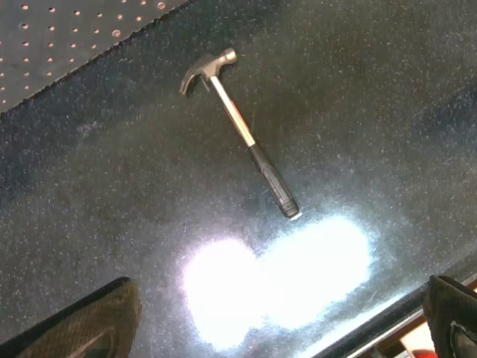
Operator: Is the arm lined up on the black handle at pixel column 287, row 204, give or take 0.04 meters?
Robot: nope
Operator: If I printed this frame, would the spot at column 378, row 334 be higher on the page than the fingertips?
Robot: nope
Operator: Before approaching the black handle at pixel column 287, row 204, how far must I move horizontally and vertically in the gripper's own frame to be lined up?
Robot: 0.001 meters to the right, then 0.104 meters down
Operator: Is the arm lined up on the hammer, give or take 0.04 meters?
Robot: nope
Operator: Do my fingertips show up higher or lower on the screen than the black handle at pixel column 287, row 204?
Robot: lower
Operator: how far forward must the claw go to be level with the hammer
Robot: 0.264 meters
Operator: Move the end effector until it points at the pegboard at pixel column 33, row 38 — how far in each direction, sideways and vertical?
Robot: 0.221 meters to the left, then 0.051 meters up
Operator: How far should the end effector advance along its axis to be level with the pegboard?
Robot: 0.230 meters
